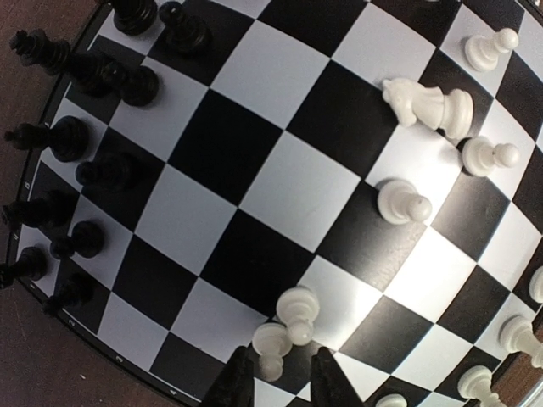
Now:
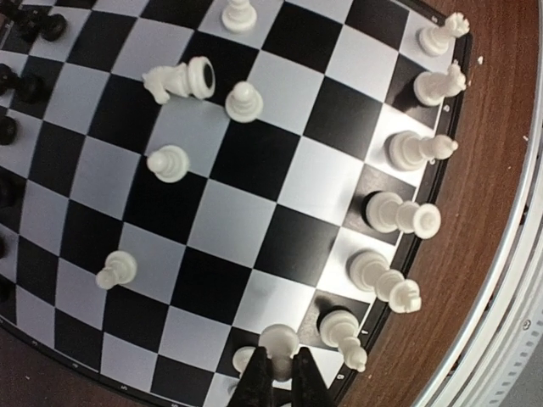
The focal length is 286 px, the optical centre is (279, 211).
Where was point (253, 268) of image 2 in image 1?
[435, 323]
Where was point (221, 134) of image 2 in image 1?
[451, 181]
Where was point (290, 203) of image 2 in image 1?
[486, 266]
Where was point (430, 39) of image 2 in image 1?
out of view
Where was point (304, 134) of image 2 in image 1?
[512, 200]
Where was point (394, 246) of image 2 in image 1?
[535, 313]
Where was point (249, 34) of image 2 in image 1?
[486, 76]
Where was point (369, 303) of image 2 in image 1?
[500, 361]
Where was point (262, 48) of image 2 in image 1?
[496, 97]
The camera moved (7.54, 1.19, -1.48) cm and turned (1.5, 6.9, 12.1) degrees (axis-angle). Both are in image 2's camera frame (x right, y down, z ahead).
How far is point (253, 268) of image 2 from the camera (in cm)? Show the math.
In image 1: (435, 323)
Lens distortion: too large to triangulate
Depth by eye ≈ 12.7 cm
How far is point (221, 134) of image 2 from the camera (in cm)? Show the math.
In image 1: (451, 181)
Lens distortion: too large to triangulate
Depth by eye ≈ 11.8 cm
